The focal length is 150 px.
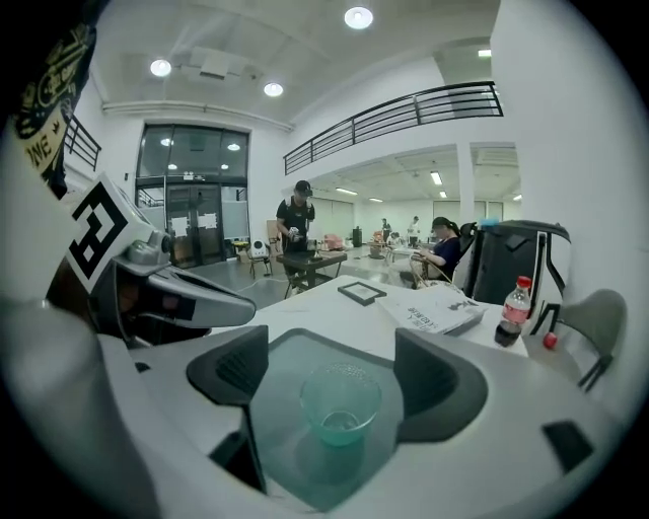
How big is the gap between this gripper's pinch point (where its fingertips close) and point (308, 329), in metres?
0.270

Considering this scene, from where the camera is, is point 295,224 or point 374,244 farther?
point 374,244

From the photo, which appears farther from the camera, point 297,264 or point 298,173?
point 298,173

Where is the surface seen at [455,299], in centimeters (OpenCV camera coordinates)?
(36.5, 12.2, 35.5)

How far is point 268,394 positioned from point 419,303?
0.395 metres

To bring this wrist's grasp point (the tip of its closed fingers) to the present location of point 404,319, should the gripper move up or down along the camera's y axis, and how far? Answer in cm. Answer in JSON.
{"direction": "down", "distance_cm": 8.7}

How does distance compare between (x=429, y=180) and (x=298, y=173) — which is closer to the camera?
(x=429, y=180)

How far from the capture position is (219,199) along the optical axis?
13.479ft

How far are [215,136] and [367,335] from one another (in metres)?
6.465

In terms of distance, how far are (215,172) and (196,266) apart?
3.002 metres

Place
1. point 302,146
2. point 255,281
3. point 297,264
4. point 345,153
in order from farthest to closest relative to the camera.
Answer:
point 302,146 → point 345,153 → point 255,281 → point 297,264

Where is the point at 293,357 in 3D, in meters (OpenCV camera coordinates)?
(-0.070, 0.204, 0.274)

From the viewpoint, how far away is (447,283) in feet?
3.840

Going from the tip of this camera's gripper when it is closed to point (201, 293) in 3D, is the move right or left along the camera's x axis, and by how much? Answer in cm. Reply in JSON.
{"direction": "left", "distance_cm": 9.5}

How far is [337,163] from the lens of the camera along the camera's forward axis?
11.191 feet

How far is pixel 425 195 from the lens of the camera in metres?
4.687

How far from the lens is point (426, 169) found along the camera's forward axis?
3.138 meters

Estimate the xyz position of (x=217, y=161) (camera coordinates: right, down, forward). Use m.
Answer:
(-3.556, -3.070, 3.809)

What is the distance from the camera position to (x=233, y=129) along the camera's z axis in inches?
149.32

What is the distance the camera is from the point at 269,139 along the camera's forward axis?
4512 mm

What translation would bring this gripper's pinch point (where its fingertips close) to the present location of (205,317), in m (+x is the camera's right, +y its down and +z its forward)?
(-0.094, -0.003, -0.006)

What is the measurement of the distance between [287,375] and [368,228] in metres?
6.405

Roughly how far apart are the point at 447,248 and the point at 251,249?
10.487 feet

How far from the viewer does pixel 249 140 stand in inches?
164.71

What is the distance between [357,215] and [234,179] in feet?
16.065

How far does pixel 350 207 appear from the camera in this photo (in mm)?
6326

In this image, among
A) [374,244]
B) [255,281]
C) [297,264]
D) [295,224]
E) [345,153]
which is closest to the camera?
[297,264]
